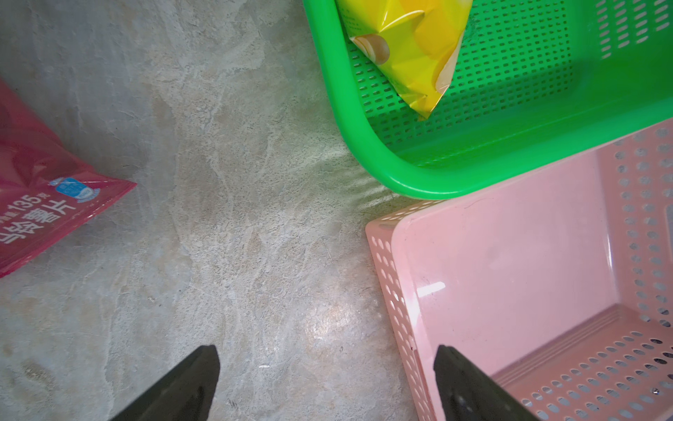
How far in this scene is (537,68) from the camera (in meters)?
0.256

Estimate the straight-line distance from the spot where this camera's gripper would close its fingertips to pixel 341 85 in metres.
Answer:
0.120

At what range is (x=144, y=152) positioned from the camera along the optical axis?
0.187m

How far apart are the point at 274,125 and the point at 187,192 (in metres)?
0.090

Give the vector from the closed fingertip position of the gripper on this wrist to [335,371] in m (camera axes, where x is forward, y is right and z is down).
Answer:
(0.134, 0.006, 0.088)

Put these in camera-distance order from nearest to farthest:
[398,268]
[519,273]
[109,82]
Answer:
[398,268] < [109,82] < [519,273]

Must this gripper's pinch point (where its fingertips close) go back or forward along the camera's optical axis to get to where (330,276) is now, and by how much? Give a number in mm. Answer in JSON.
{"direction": "forward", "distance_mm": 129}

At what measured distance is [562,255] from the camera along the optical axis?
28.2cm

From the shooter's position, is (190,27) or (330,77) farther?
(190,27)

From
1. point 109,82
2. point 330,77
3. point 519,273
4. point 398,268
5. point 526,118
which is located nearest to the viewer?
point 330,77

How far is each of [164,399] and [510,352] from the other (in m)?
0.343

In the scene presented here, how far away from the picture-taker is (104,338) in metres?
0.187

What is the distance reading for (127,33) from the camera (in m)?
0.181

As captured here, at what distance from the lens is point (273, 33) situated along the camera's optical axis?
0.203 meters

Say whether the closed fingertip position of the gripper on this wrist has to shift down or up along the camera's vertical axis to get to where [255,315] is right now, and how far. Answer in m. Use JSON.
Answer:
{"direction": "down", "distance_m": 0.030}

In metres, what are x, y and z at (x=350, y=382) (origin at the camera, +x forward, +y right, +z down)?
(0.233, 0.022, 0.152)

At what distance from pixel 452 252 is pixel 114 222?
1.010ft

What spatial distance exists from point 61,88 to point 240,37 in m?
0.137

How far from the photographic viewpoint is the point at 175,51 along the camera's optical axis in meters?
0.188

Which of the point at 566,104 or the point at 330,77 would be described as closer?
the point at 330,77

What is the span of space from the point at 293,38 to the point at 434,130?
154mm

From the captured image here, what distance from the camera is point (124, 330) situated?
0.189 m

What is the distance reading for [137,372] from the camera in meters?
0.193

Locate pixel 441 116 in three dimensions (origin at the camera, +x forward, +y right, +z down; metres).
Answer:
(0.236, 0.113, -0.096)

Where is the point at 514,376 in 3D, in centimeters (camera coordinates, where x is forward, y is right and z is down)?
(26.6, 21.1, 16.7)

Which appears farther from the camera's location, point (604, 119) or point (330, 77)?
point (604, 119)

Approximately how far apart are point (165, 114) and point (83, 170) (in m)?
0.068
